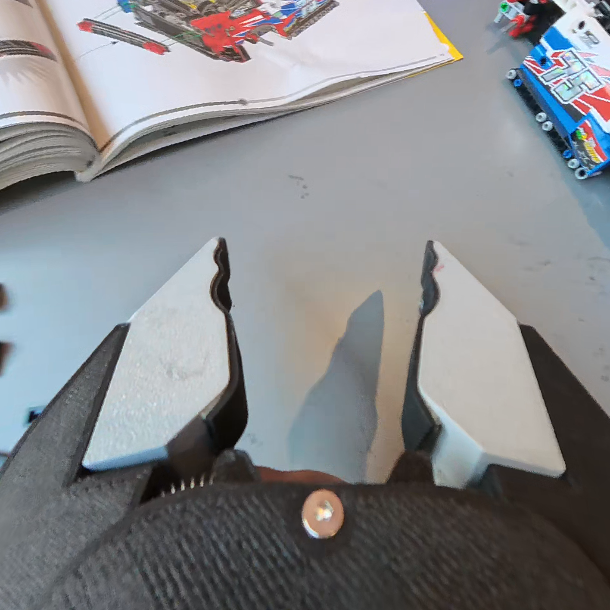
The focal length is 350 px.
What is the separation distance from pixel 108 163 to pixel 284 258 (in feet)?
0.359

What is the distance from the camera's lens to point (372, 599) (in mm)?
46

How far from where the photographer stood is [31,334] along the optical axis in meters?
0.175

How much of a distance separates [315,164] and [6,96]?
146 millimetres

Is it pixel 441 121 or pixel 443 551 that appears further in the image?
pixel 441 121

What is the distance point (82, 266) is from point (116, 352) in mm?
126

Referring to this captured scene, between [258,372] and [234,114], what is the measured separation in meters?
0.145

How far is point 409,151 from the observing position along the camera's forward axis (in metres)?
0.214

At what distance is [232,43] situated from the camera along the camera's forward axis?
0.210 m

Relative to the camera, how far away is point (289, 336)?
18.3 centimetres

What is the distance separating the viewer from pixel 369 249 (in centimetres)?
19.7

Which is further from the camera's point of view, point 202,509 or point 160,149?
point 160,149

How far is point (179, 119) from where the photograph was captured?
0.180 meters

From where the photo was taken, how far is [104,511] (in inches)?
2.32

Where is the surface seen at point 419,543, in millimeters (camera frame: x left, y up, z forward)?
(-16, -32, 50)

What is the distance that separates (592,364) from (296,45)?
272 mm

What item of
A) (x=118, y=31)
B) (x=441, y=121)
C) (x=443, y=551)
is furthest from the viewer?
(x=441, y=121)

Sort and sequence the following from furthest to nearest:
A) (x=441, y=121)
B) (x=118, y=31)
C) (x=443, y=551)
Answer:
(x=441, y=121)
(x=118, y=31)
(x=443, y=551)

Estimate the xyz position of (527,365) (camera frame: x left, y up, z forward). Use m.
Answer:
(-0.050, -0.013, 0.076)

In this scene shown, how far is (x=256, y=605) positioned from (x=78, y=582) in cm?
2.3

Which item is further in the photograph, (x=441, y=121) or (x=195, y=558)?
(x=441, y=121)

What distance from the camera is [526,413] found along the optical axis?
67mm

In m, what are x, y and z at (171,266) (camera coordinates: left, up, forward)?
(0.070, 0.021, 0.187)
